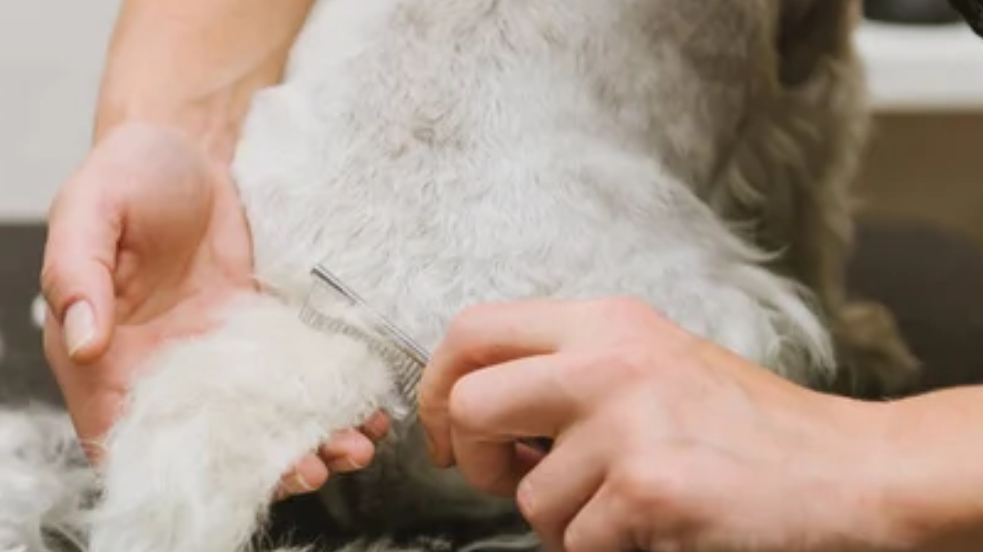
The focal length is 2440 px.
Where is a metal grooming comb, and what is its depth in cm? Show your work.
Location: (373, 336)
Endpoints: (311, 287), (545, 452)
Apparent size = sqrt((545 - 311)^2 + (452 - 287)^2) = 286 px
Physical size: about 8.0 cm
Depth = focal length * physical size / apparent size = 2440 * 8.0 / 286 = 68.3 cm
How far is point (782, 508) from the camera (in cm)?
61.1
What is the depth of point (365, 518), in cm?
72.1
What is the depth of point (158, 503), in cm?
62.8
